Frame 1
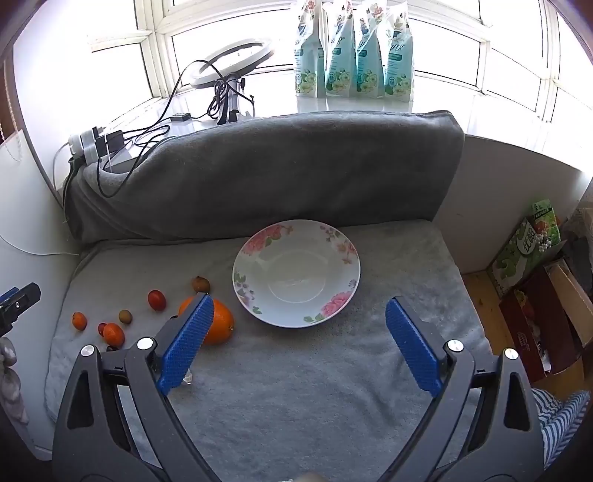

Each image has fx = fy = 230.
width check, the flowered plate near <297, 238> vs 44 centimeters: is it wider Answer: no
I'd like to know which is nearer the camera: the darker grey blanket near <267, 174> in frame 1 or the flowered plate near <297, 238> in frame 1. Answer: the darker grey blanket
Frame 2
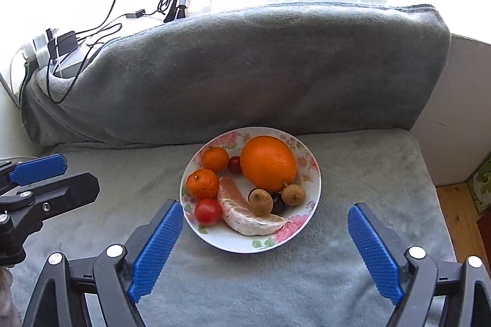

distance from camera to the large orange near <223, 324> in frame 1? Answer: around 25.3 centimeters
